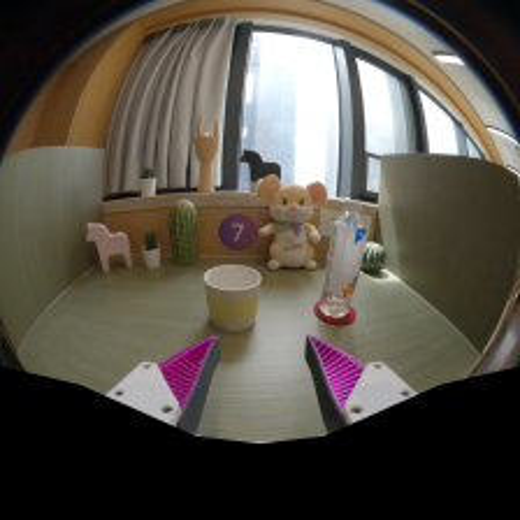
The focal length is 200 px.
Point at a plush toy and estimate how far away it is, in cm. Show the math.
Position in the image: (291, 247)
Opposite edges: (292, 186), (292, 265)
Apparent size = 265 - 186 = 79 px
Physical size ~ 21.7 cm
Distance = focal length * physical size / apparent size = 200 * 21.7 / 79 = 54.9 cm
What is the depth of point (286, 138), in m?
1.091
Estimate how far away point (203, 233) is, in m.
0.618
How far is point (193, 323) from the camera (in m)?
0.332
